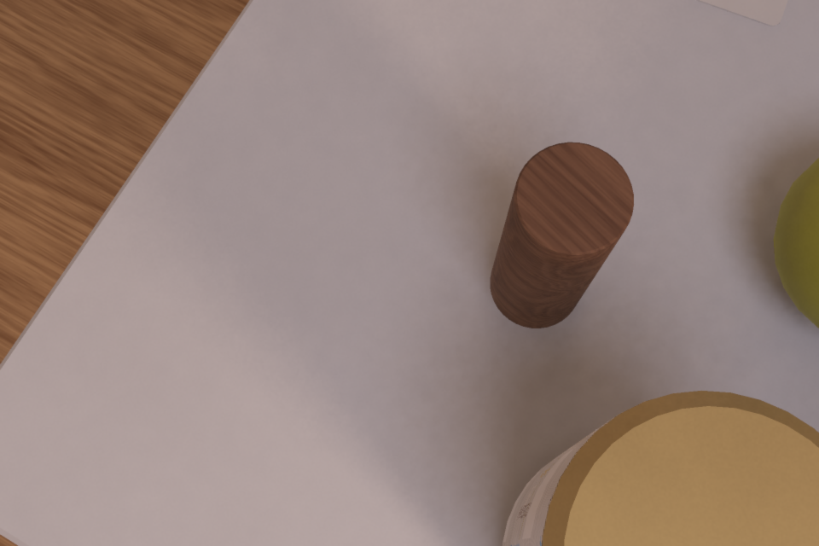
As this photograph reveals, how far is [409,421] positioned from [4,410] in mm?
130

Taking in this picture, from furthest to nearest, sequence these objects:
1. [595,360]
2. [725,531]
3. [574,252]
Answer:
[595,360] > [574,252] > [725,531]

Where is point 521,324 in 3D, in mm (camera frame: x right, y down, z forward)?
(37, 17, 339)

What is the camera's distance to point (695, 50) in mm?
368

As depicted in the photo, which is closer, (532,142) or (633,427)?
(633,427)

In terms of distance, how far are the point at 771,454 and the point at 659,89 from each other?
176 mm

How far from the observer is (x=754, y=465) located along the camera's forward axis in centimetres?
22.1

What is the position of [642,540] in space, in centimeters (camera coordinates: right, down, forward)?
(4.9, 5.6, 21.7)

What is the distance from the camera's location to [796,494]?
219 millimetres

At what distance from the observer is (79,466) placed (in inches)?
12.99

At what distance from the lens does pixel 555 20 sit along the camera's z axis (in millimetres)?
371

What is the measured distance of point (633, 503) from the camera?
8.62 inches

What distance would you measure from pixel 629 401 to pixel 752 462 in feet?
0.37

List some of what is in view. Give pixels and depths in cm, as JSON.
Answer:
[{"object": "cylinder", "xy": [559, 232], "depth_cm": 25.9}]

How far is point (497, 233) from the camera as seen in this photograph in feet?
1.15

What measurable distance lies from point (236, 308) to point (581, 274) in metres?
0.12

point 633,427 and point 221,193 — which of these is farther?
point 221,193

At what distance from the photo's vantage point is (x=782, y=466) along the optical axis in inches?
8.70
